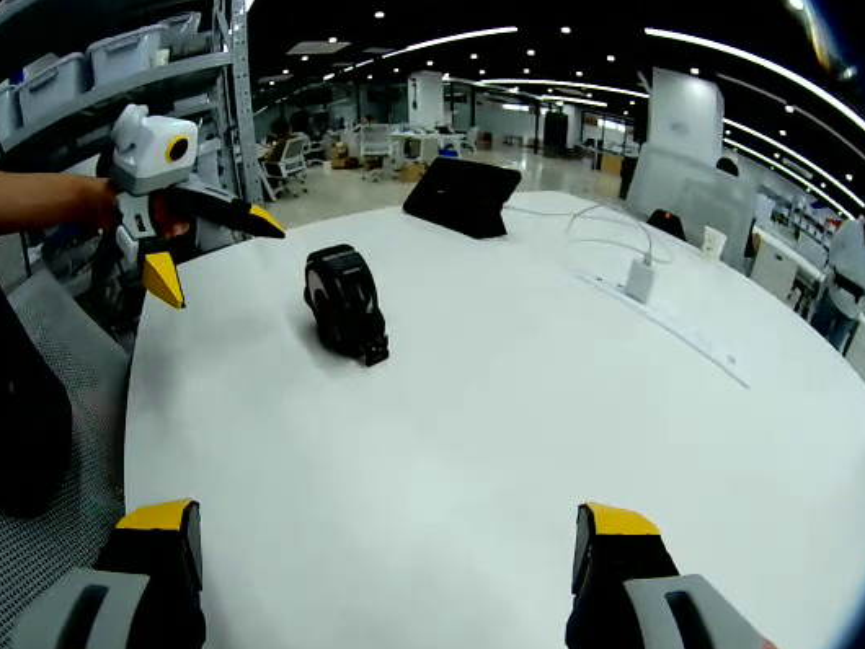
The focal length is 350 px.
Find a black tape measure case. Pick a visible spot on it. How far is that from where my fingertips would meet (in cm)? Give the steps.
Where the fingertips would meet: pixel (399, 494), depth ~ 12.5 cm
Black tape measure case: pixel (340, 281), depth ~ 28.5 cm
Ahead = object depth - fingertip depth = 28.5 - 12.5 = 16.0 cm
Right of the fingertips ~ -4.5 cm
Down from the fingertips ~ -10.8 cm
Straight-line distance = sqrt(ahead**2 + right**2 + down**2) = sqrt(16.0**2 + (-4.5)**2 + (-10.8)**2) = 19.8 cm
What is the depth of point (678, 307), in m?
0.38
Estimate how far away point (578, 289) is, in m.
0.41
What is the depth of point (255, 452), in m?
0.23
